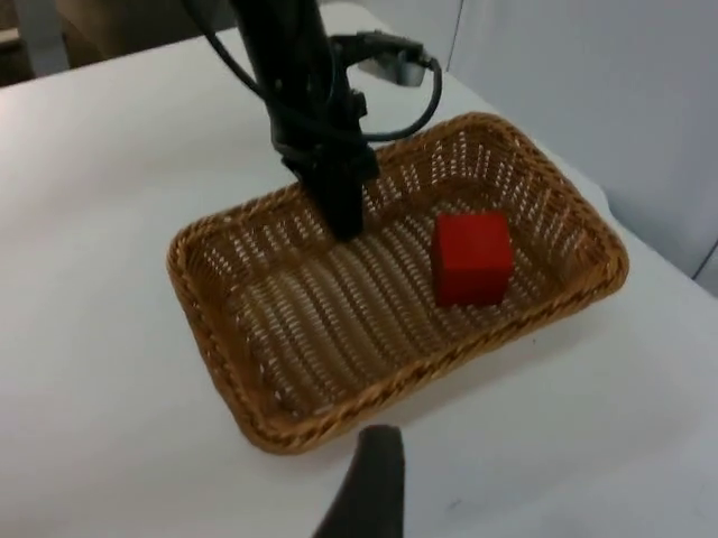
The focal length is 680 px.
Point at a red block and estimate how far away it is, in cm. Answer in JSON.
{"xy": [472, 257], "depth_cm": 55.9}
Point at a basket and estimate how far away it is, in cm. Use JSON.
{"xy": [318, 330], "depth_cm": 58.4}
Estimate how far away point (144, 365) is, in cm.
55.8
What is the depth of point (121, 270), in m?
0.624
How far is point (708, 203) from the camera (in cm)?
68.8
